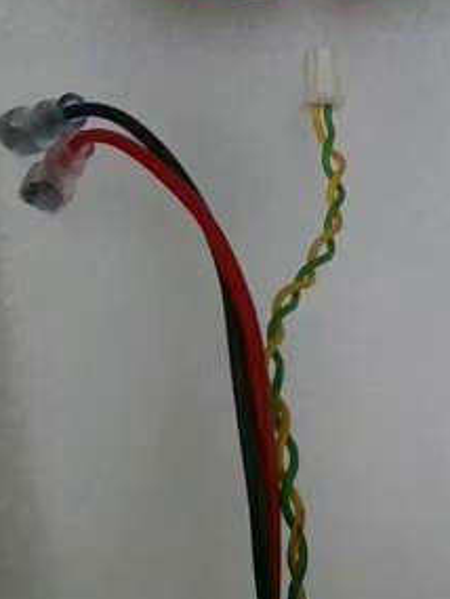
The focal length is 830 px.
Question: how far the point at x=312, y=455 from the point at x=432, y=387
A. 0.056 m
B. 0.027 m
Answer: B. 0.027 m

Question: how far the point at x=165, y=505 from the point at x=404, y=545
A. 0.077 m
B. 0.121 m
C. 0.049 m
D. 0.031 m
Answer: C. 0.049 m

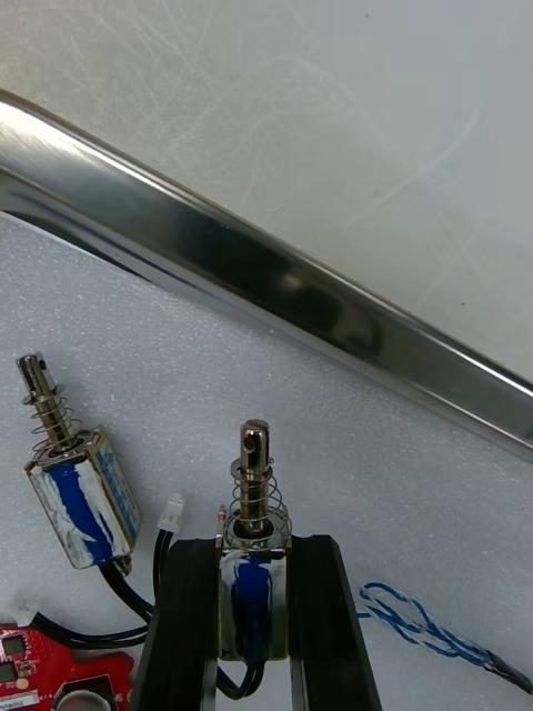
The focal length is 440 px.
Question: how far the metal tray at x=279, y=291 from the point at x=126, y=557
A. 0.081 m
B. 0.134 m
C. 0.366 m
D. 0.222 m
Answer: A. 0.081 m

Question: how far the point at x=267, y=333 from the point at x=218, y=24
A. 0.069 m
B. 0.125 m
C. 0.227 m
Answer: A. 0.069 m

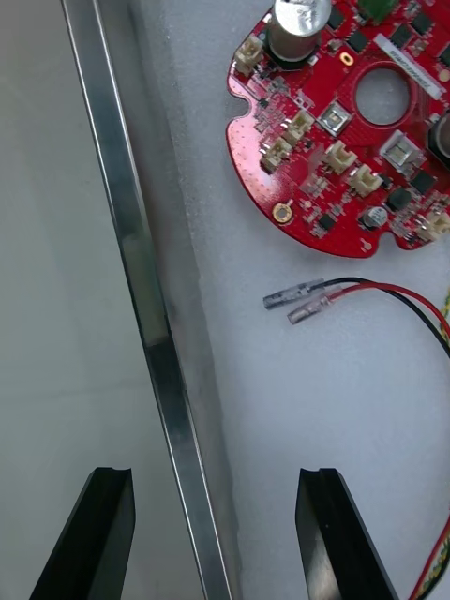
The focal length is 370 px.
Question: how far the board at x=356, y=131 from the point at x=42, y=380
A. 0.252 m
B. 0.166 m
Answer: B. 0.166 m

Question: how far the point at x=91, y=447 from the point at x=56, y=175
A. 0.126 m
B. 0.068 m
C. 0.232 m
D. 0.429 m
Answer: A. 0.126 m

